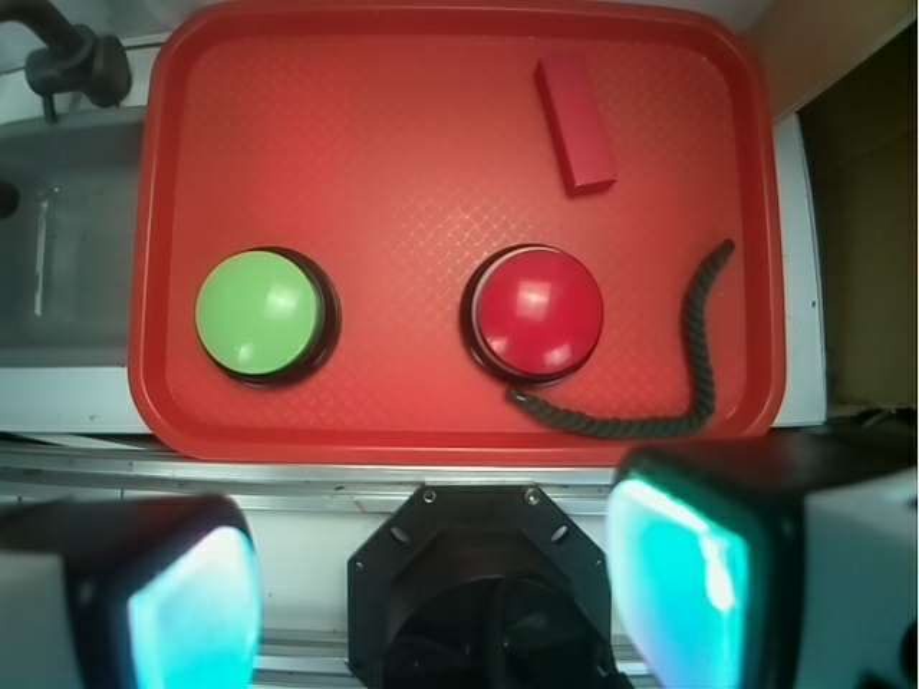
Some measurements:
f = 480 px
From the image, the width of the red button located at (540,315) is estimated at 7.5 cm.
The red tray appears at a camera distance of 29.5 cm.
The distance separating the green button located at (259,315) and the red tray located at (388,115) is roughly 15.1 cm.
